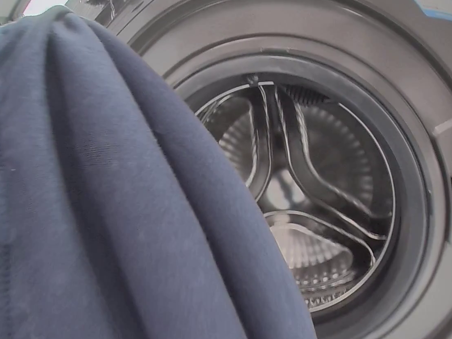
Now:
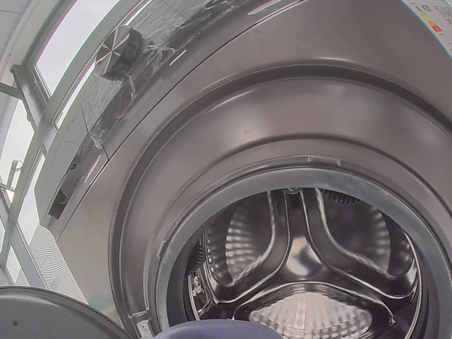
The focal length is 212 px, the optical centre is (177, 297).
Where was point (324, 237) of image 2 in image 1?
[306, 168]
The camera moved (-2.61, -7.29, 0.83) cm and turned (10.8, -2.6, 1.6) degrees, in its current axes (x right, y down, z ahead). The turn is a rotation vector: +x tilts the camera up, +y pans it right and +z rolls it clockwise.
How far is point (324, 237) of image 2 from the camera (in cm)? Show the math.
Same point in image 1: (306, 168)
Lens distortion: too large to triangulate
Depth by eye ≈ 34.8 cm
